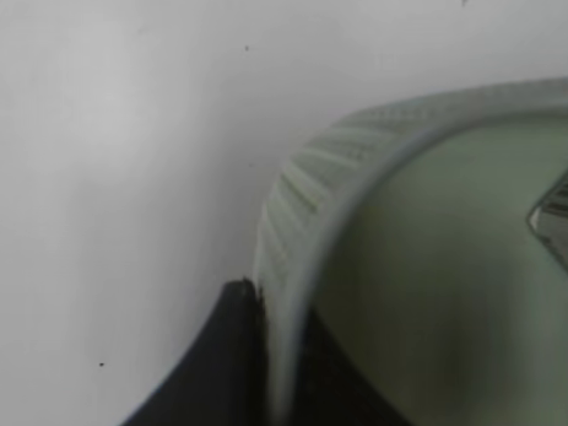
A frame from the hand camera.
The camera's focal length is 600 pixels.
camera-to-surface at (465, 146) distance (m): 0.215
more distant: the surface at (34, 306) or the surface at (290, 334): surface at (34, 306)
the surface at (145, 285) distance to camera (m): 0.243
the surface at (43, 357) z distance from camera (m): 0.245
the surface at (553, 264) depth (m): 0.224
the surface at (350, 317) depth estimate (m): 0.214
